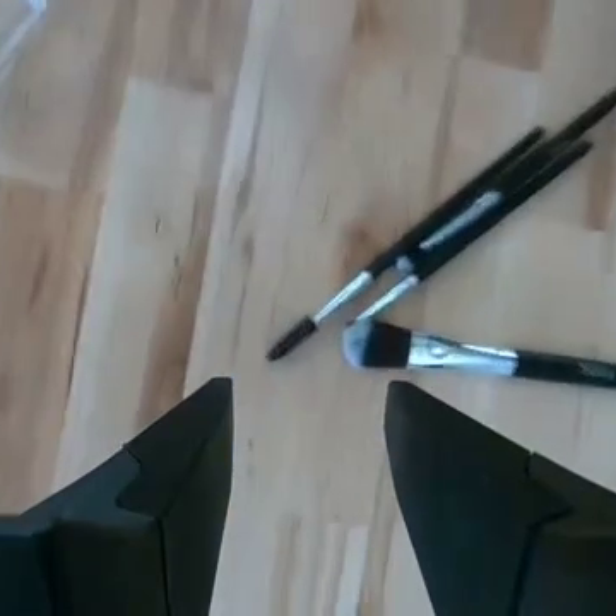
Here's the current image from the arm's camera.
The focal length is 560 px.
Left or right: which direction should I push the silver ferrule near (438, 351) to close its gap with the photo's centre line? left
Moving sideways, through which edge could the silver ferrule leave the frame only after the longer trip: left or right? left
